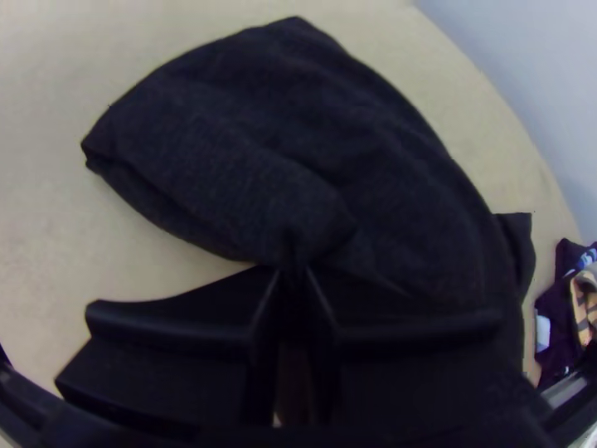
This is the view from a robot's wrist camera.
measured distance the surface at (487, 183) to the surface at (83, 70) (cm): 34.8
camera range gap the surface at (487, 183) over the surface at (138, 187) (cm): 9.8
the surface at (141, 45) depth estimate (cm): 15.5
